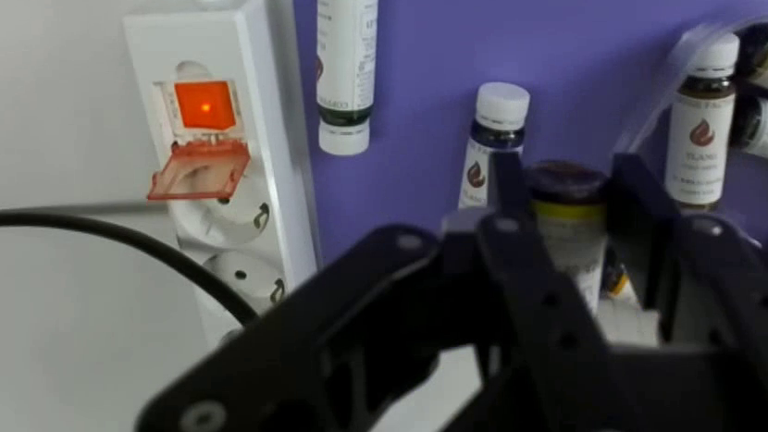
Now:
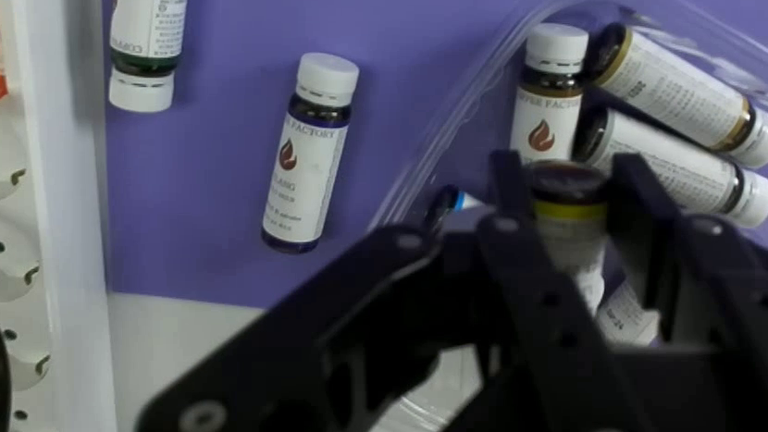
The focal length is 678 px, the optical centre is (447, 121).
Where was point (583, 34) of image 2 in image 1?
[735, 40]
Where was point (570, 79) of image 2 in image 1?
[725, 80]
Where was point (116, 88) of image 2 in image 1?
[326, 138]
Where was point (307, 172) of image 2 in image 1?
hidden
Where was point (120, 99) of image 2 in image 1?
[331, 147]
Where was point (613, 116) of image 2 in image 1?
[766, 106]
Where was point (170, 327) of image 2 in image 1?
hidden
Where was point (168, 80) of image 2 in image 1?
[366, 125]
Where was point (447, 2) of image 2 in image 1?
[600, 23]
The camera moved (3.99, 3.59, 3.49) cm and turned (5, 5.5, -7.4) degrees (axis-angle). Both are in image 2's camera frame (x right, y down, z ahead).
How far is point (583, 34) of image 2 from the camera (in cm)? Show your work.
Match in image 1: (735, 40)
Lens distortion: small
With the camera's turn undone = (735, 40) rotated by (-5, -5.5, 7.4) degrees = (664, 133)
Disparity in y = 133 − 34 = 99 px
Pixels from centre = 133 − 121 = 12 px
Depth = (focal length × move down − pixels from centre × move ahead) ÷ disparity = (678 × 3.59 − 12 × 3.49) ÷ 99 = (2434.02 − 41.88) ÷ 99 = 2392.14 ÷ 99 = 24.2 cm
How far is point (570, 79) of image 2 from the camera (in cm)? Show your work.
Match in image 1: (725, 80)
Lens distortion: small
With the camera's turn undone = (725, 80) rotated by (-5, -5.5, 7.4) degrees = (651, 170)
Disparity in y = 170 − 79 = 91 px
Pixels from centre = 170 − 121 = 49 px
Depth = (focal length × move down − pixels from centre × move ahead) ÷ disparity = (678 × 3.59 − 49 × 3.49) ÷ 91 = (2434.02 − 171.01) ÷ 91 = 2263.01 ÷ 91 = 24.9 cm
